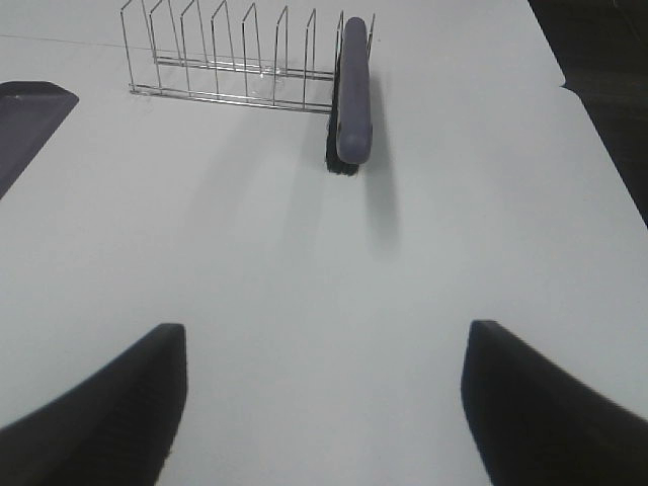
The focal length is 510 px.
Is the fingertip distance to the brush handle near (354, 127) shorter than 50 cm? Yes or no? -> yes
